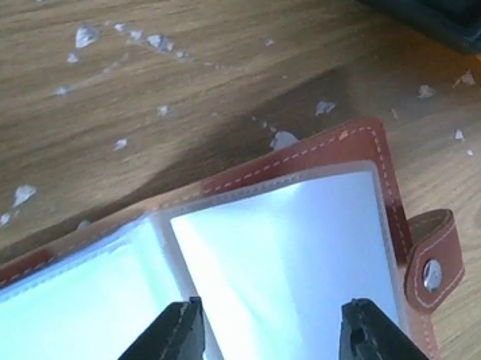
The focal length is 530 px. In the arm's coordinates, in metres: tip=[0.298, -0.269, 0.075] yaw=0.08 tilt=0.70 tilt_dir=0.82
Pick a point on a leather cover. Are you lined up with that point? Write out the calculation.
Leather cover: pixel (301, 158)
Going straight down, the gripper lands at: (167, 275)
Offset right in the image ≈ 0.040 m
Offset up in the image ≈ 0.030 m
Image right, in the arm's axes = (cos(yaw), sin(yaw)) = (cos(0.08), sin(0.08)) = (0.997, 0.080)
Image up, in the arm's axes = (-sin(yaw), cos(yaw)) = (-0.080, 0.997)
Move = offset right × image right + offset up × image up = 0.040 × (0.997, 0.080) + 0.030 × (-0.080, 0.997) = (0.037, 0.033) m
New position = tip + move = (0.298, -0.269) + (0.037, 0.033) = (0.335, -0.236) m
Length of the move = √(0.037² + 0.033²) = 0.050 m
Lined up (within 0.02 m)? 0.050 ≥ 0.02, so no
